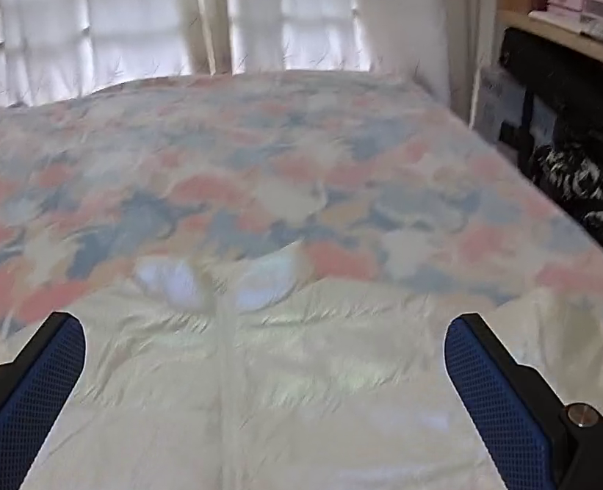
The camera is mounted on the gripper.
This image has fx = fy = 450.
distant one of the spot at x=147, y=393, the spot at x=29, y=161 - the spot at x=29, y=161
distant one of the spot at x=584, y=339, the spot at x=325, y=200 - the spot at x=325, y=200
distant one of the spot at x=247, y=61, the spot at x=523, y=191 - the spot at x=247, y=61
